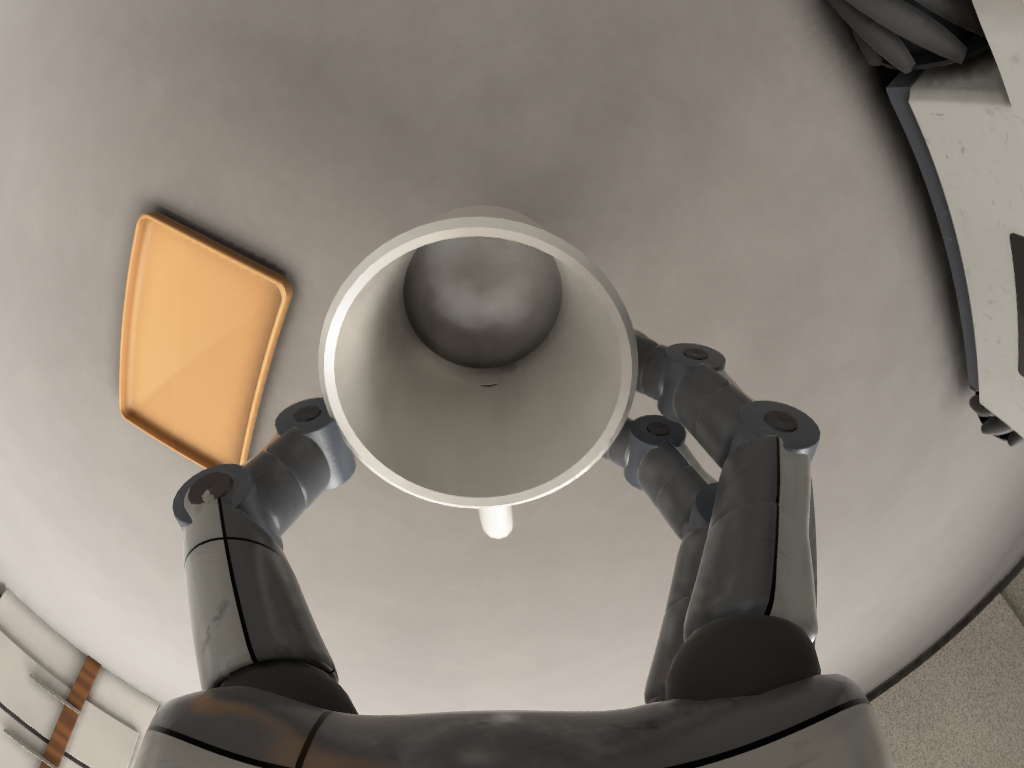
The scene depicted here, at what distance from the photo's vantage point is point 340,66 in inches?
7.05

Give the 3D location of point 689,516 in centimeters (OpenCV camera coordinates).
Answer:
(4.1, 3.0, 9.0)

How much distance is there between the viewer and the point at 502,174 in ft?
0.707

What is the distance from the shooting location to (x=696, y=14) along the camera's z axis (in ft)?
0.553

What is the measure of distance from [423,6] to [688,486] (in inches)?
10.04

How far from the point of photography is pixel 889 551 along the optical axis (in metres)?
0.436

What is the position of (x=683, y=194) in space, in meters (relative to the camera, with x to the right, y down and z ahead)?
(0.100, -0.111, 0.222)

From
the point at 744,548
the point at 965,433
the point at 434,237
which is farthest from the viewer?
the point at 965,433

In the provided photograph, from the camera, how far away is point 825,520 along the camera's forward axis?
14.64 inches

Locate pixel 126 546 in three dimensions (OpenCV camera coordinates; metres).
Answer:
(-0.481, 0.203, 0.358)

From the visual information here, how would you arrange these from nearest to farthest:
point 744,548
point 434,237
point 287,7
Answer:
point 744,548
point 434,237
point 287,7

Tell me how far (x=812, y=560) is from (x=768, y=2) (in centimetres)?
30.8

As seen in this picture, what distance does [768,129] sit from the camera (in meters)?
0.201

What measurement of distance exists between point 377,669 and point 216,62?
0.645 metres

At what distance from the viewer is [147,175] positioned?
190 mm

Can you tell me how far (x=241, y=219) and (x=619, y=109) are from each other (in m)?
0.231

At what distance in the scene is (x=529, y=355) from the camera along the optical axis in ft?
0.592

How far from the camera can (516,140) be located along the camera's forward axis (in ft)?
0.679

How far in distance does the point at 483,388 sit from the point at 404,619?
35.5 cm

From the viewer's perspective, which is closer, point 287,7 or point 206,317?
point 287,7

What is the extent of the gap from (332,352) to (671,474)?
86 millimetres

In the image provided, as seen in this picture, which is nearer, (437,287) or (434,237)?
(434,237)

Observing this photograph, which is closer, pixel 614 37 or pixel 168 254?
pixel 614 37
